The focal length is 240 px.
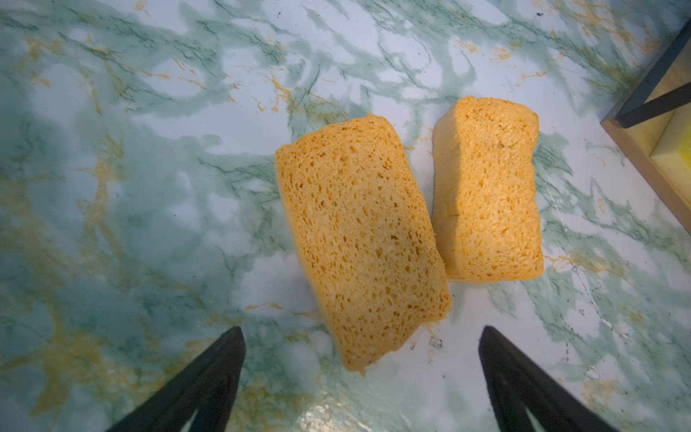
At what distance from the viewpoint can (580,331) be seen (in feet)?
0.574

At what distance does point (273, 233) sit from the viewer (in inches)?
5.65

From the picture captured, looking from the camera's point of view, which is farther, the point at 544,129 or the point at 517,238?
the point at 544,129

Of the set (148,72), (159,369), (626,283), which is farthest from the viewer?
(626,283)

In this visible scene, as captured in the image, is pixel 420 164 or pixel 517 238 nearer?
pixel 517 238

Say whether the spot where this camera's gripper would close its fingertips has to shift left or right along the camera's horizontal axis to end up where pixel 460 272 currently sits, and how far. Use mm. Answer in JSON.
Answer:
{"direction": "right", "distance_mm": 55}

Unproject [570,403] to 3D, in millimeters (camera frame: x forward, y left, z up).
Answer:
(62, -53, -49)

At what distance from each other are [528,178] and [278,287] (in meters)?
0.163

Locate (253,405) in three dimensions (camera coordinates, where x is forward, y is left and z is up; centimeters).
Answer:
(12.5, 5.6, -9.9)

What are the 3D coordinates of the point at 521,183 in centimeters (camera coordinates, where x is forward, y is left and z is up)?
(14.9, -9.9, 1.0)

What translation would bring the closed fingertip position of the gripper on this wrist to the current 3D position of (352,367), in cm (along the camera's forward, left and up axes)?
(1.8, 0.3, -2.1)

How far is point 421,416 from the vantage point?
0.463 feet

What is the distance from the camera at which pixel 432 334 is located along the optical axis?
0.498 feet

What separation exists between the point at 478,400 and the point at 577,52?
0.299 meters

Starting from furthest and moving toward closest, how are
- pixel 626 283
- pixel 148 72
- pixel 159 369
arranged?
pixel 626 283 → pixel 148 72 → pixel 159 369

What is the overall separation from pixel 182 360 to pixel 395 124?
0.180 m

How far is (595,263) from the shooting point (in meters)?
0.190

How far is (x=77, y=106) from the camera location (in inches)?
5.28

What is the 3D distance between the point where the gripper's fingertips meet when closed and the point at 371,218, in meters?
0.053

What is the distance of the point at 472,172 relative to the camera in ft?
0.475

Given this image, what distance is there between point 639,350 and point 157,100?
37.1cm

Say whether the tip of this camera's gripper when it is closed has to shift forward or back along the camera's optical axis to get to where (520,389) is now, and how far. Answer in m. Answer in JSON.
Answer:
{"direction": "back", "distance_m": 0.021}

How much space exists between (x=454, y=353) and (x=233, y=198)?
0.533 ft

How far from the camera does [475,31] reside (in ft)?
0.693

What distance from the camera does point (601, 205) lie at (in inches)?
8.01

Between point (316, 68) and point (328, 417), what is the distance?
20.2cm
